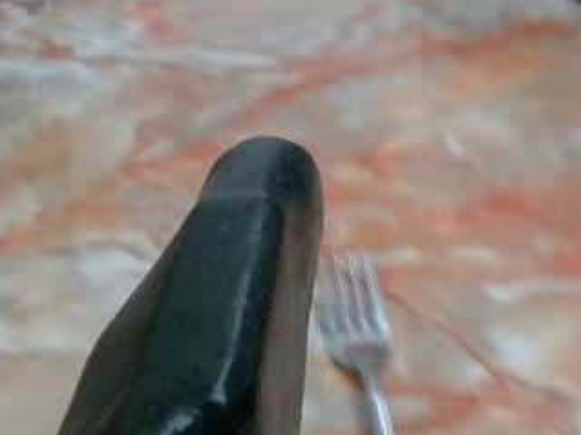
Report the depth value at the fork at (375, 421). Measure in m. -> 0.256 m
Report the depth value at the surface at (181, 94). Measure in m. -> 0.524 m
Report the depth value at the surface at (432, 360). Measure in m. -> 0.276 m
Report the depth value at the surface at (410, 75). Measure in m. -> 0.515 m
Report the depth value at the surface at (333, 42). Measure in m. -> 0.589 m
